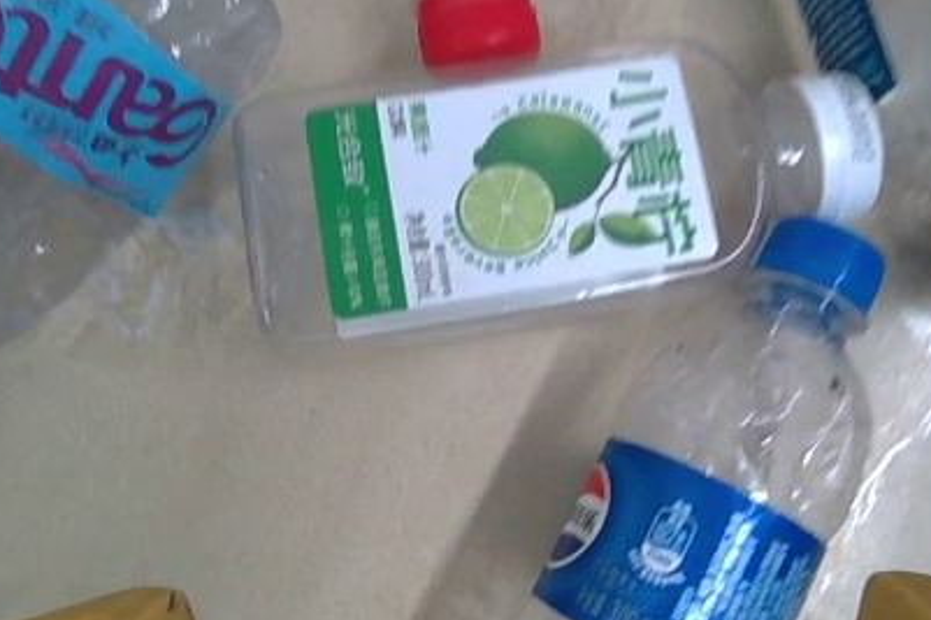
From the blue label near x=672, y=565 to the lime-labelled bottle near x=414, y=205 it is 10.0 centimetres.
The real width of the lime-labelled bottle near x=414, y=205 is roughly 6.1 centimetres.
Along the camera's viewing axis, the lime-labelled bottle near x=414, y=205 is 21.6 centimetres out.
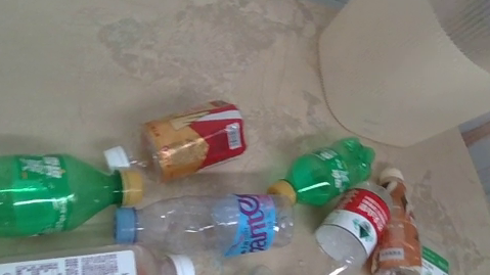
From the blue-capped bottle near x=228, y=224 to the green bottle near x=8, y=195 it is 16.7 centimetres.
Along the camera's viewing axis, the blue-capped bottle near x=228, y=224 is 35.1 centimetres out.
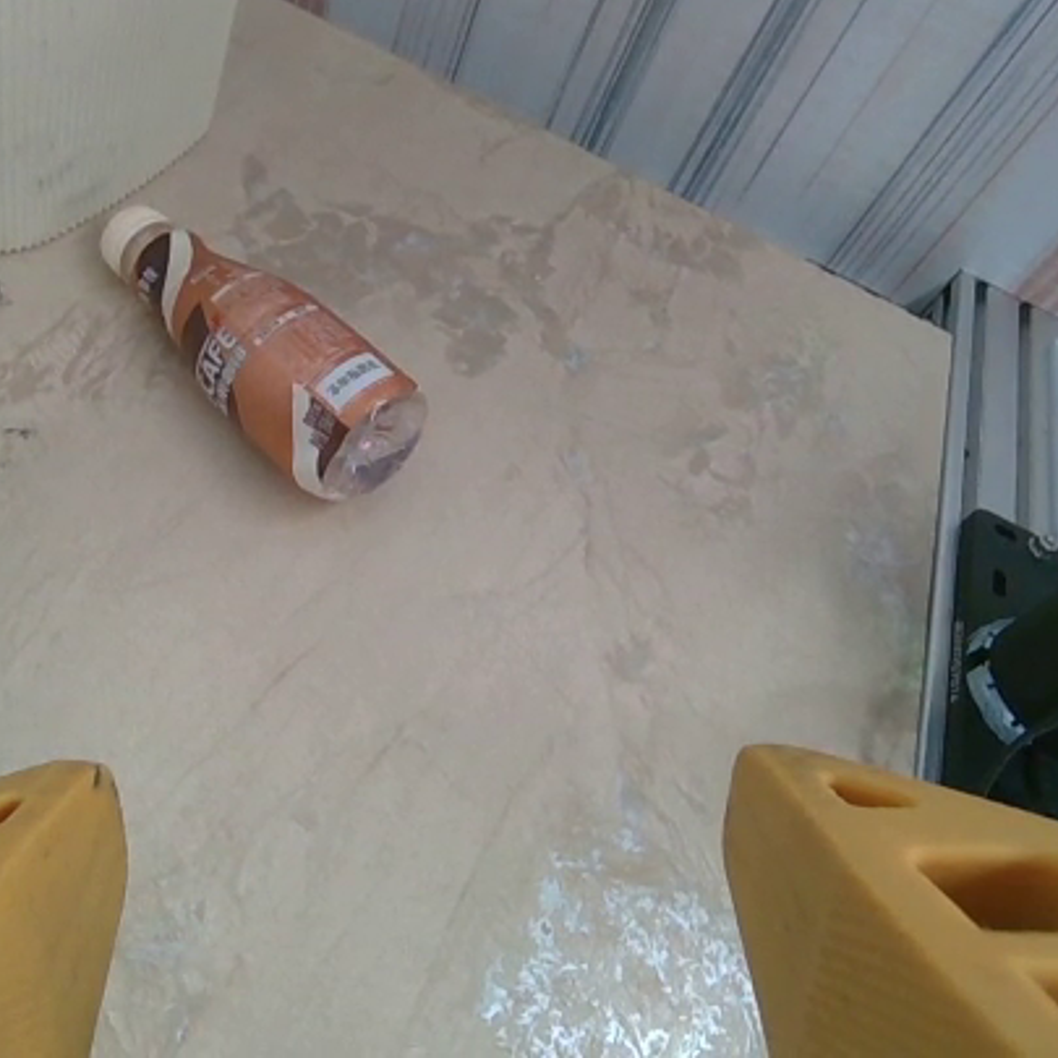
Along the camera's viewing axis, the bottle near x=299, y=380 is 37.3 centimetres out.
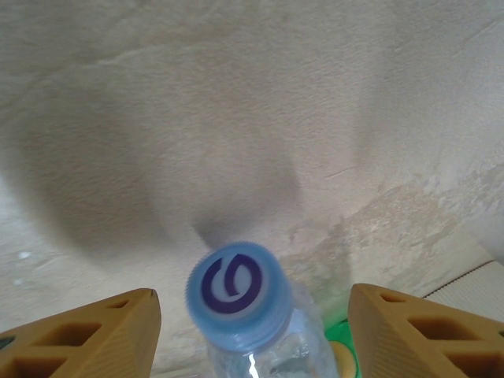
Along the camera's viewing axis, the blue cap near x=239, y=294 is 9.0 centimetres out.
